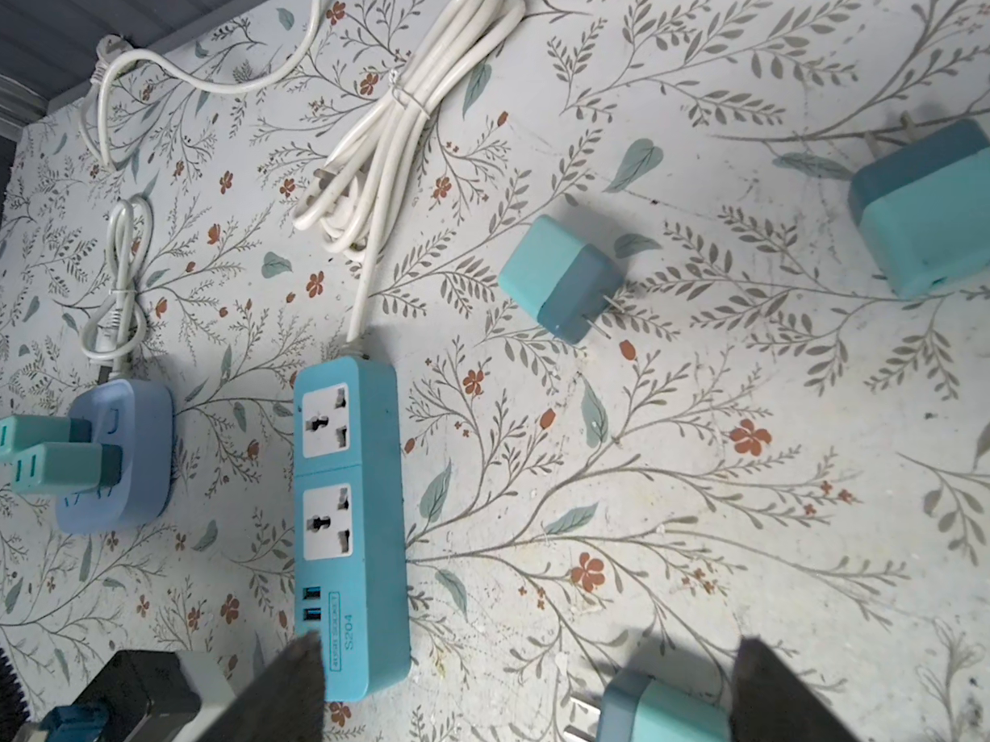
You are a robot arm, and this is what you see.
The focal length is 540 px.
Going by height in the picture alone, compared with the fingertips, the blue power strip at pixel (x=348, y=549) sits higher.
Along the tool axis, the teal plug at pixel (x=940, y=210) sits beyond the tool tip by 12.3 cm.
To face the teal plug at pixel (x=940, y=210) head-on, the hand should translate 14.3 cm to the right and 4.6 cm up.
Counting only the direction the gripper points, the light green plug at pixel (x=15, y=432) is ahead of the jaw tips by 24.0 cm.
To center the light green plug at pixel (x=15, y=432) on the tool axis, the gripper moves 33.2 cm to the left and 11.4 cm down.
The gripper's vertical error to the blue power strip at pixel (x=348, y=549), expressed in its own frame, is 11.7 cm down.
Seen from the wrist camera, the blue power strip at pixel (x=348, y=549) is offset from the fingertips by 8.8 cm to the left.
